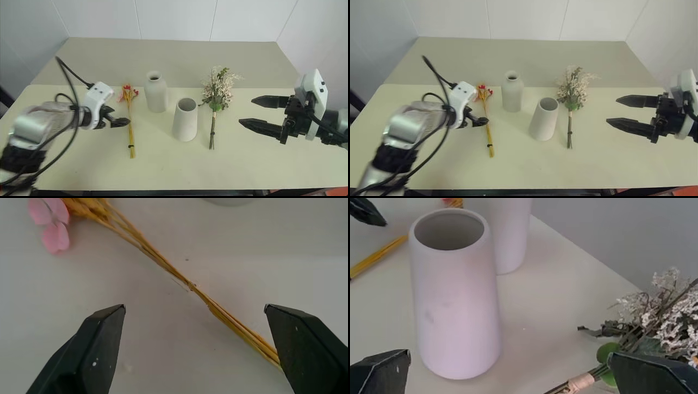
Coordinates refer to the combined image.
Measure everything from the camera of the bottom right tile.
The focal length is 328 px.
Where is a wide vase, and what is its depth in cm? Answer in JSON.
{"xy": [455, 295], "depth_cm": 23.5}
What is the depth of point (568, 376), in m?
0.311
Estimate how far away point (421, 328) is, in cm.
27.3
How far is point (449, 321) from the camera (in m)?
0.251
